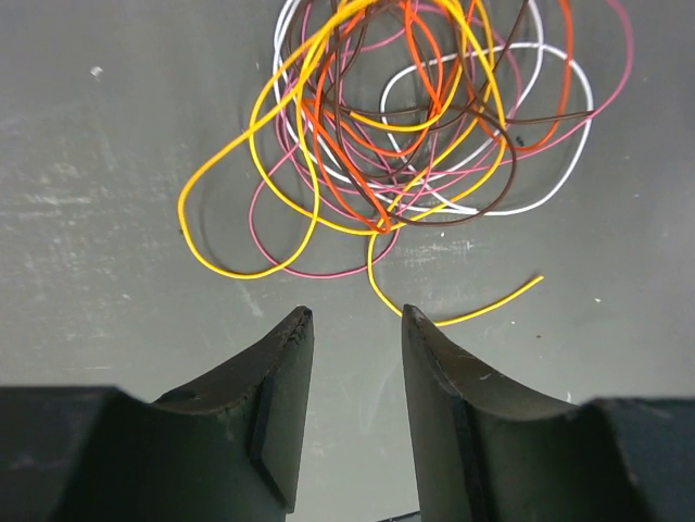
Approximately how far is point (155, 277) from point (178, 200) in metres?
0.04

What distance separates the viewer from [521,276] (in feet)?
0.78

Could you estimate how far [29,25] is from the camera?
159mm

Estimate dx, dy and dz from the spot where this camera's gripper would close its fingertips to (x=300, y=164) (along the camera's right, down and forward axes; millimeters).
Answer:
(-25, -63, 43)

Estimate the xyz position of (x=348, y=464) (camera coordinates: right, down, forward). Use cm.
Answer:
(-0.3, 12.5, 26.1)

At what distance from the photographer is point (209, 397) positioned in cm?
7.1

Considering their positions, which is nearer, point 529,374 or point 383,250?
point 383,250

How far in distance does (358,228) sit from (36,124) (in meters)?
0.14

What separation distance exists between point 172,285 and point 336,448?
137mm

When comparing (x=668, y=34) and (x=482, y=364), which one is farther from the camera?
(x=668, y=34)

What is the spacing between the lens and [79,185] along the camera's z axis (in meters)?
0.18

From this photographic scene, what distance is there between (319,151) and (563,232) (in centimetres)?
14.2

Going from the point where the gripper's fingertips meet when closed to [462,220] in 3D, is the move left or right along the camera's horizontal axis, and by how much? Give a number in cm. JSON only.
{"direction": "right", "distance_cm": 5.2}

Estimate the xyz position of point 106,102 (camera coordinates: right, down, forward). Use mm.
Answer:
(-101, -65, 172)

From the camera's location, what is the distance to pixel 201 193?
0.627 ft

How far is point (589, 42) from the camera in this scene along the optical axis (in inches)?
7.86

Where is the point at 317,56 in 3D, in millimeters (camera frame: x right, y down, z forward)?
(-13, -75, 154)

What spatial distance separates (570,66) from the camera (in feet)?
0.66

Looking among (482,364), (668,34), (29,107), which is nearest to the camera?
(482,364)

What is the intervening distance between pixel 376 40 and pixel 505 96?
0.07 m

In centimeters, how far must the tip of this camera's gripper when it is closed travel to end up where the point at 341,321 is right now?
7.8

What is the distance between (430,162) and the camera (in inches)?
7.84

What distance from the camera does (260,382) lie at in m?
0.08

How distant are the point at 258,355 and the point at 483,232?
15.9 cm

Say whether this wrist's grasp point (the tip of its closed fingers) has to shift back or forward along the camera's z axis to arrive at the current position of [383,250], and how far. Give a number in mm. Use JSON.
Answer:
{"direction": "forward", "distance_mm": 68}

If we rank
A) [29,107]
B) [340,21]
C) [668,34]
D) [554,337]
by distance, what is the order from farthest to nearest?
[554,337]
[668,34]
[29,107]
[340,21]

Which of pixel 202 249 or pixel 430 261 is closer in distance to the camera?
pixel 202 249
